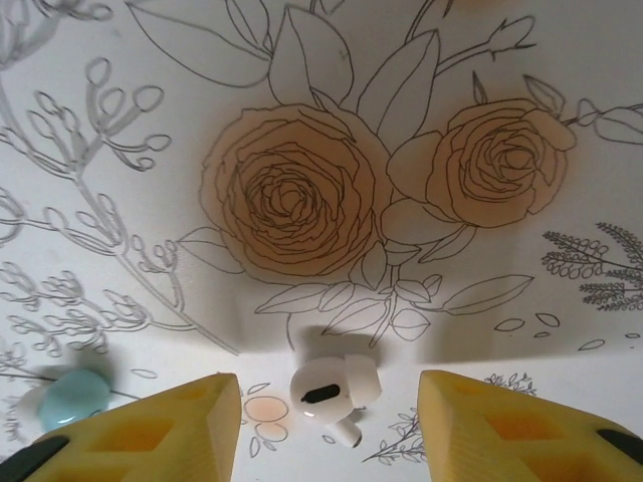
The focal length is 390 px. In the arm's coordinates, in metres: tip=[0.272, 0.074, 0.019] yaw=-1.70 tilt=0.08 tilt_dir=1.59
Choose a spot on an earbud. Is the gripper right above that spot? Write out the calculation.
Earbud: pixel (332, 386)
Where the gripper would land: (329, 390)
Offset right in the image ≈ 0.001 m
Offset up in the image ≈ 0.002 m
Image right, in the arm's axes = (cos(yaw), sin(yaw)) = (cos(-1.70), sin(-1.70)) = (-0.129, -0.992)
Image up, in the arm's axes = (-sin(yaw), cos(yaw)) = (0.992, -0.129)
Move = offset right * image right + offset up * image up = 0.001 * (-0.129, -0.992) + 0.002 * (0.992, -0.129) = (0.002, -0.001) m
Goal = tip + move = (0.272, 0.074) + (0.002, -0.001) = (0.274, 0.073) m
Distance to move = sqrt(0.002^2 + (-0.001)^2) = 0.002 m
Lined up (within 0.02 m)? 0.002 < 0.02, so yes
